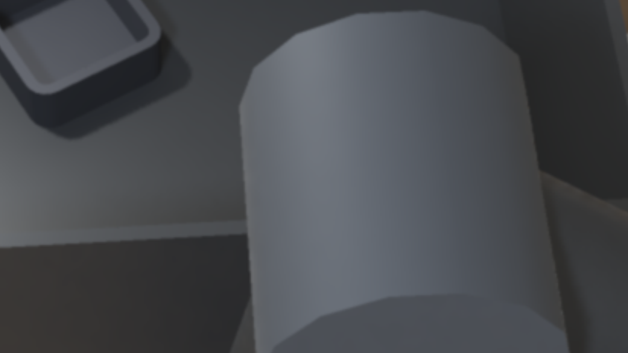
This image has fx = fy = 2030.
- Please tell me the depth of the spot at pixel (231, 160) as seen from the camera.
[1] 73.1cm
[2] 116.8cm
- [2]
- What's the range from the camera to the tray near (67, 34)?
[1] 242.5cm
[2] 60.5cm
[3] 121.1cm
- [3]
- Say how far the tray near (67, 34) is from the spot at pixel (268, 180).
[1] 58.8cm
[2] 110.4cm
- [1]
